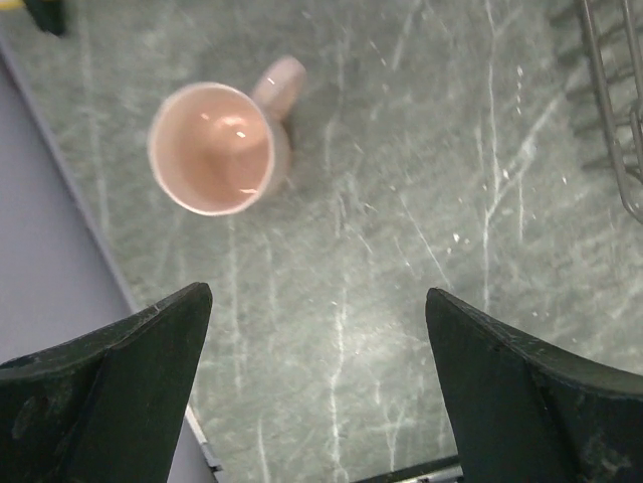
1. what depth is the spot at (63,175) at
Reply in plain English.
Around 38.1 cm.
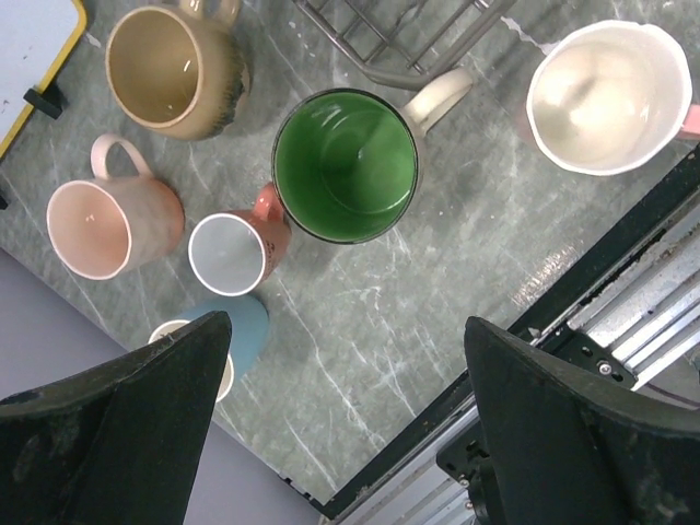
2. what depth is the spot at (671,24) at
Reply in plain English.
Around 31.2 cm.
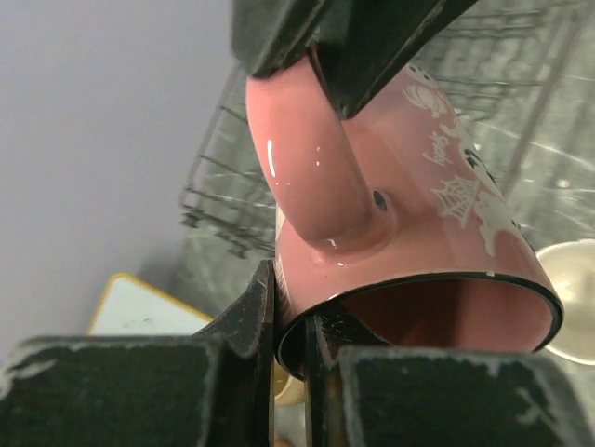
3. what depth is the spot at (246,277) at
Reply in plain English.
Around 58.4 cm.
